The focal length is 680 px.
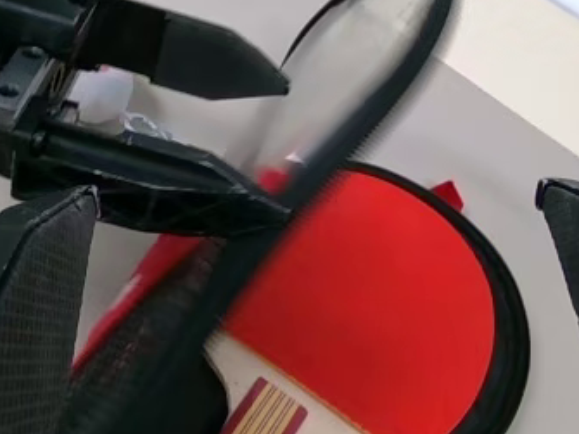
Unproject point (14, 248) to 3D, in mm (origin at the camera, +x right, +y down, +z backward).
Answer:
(-31, 3, -75)

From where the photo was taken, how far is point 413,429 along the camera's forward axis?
0.32 metres

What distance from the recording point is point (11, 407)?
0.07 meters

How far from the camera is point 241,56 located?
0.24 m

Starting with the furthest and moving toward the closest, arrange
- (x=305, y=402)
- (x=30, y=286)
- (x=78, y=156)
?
(x=305, y=402), (x=78, y=156), (x=30, y=286)

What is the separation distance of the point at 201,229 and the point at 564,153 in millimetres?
384

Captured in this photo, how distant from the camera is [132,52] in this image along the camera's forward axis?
9.44 inches

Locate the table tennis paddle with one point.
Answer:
(393, 312)

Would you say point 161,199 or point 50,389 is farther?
point 161,199

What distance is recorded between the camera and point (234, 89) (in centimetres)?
24.9

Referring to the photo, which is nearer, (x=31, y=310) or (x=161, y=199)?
(x=31, y=310)

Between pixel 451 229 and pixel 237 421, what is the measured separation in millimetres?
175

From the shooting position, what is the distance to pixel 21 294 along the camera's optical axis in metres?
0.07

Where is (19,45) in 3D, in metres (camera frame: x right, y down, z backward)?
(-0.079, -0.050, -0.189)

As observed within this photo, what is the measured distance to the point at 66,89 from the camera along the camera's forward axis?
0.682ft

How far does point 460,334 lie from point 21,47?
0.26 m

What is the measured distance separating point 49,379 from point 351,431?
0.829 ft

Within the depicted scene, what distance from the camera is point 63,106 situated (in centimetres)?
19.7
